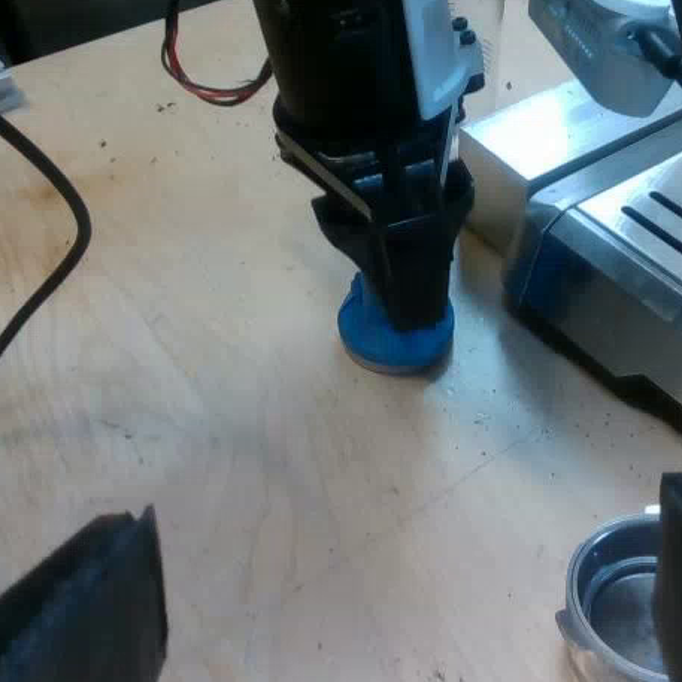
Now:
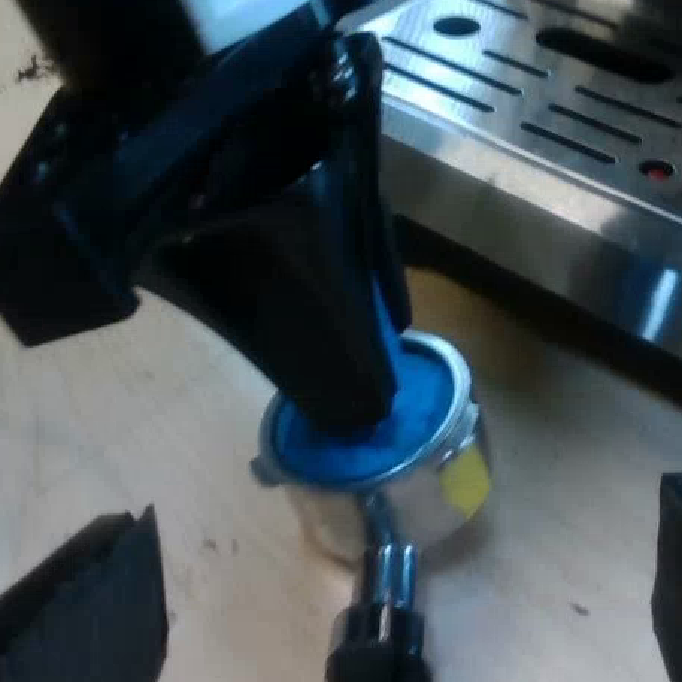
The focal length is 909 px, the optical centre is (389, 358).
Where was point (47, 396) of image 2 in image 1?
[304, 492]
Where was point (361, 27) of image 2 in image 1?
[630, 177]
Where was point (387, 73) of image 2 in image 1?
[652, 237]
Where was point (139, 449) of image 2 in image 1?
[381, 564]
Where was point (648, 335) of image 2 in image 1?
out of view
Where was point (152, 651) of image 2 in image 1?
on the gripper
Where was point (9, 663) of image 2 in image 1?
on the gripper
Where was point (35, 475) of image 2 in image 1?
[292, 571]
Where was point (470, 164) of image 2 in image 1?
out of view
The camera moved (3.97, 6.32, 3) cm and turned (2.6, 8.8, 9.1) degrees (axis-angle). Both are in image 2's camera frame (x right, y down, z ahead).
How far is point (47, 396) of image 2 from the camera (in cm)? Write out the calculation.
Same point in image 1: (304, 492)
Lens distortion: small
Without the rotation = (304, 492) rotated by (-2.6, -8.8, -9.1) degrees = (186, 562)
Shift in y = 562 − 396 = 166 px
Pixels from centre = 562 − 358 = 204 px
Depth = (focal length × move down − pixels from centre × move ahead) / shift = (909 × 6.32 − 204 × 3) / 166 = (5744.88 − 612) / 166 = 5132.88 / 166 = 30.9 cm
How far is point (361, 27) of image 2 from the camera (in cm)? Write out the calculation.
Same point in image 1: (630, 177)
Lens distortion: small
Without the rotation = (630, 177) rotated by (-2.6, -8.8, -9.1) degrees = (457, 200)
Shift in y = 200 − 27 = 173 px
Pixels from centre = 200 − 358 = -158 px
Depth = (focal length × move down − pixels from centre × move ahead) / shift = (909 × 6.32 − (-158) × 3) / 173 = (5744.88 − (-474)) / 173 = 6218.88 / 173 = 35.9 cm
